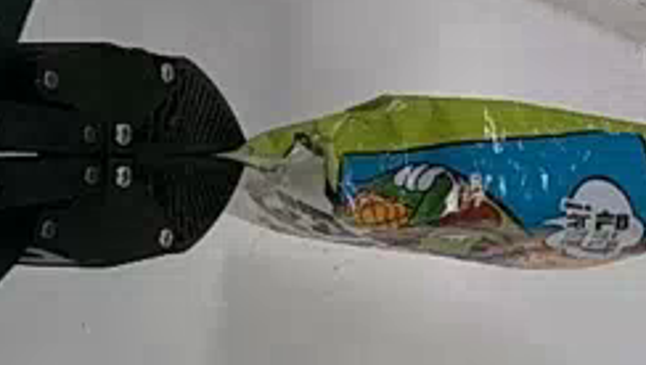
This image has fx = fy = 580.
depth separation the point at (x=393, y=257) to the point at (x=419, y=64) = 2.5 in
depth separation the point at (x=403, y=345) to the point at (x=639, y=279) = 4.5 in
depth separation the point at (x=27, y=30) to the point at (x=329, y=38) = 3.5 in
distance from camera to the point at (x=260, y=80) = 16.5 in
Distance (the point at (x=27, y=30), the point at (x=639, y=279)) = 21.0 in
